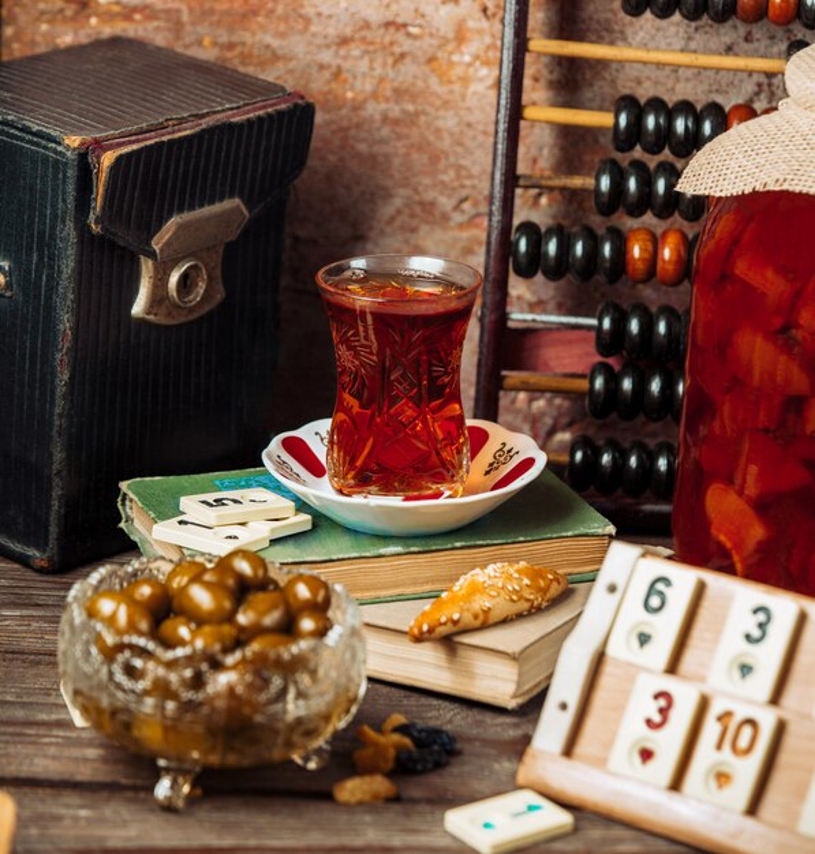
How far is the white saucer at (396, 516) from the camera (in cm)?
114.0
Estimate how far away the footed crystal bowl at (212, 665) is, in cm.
97.9
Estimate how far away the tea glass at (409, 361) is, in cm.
112.8
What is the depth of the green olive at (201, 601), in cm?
99.2
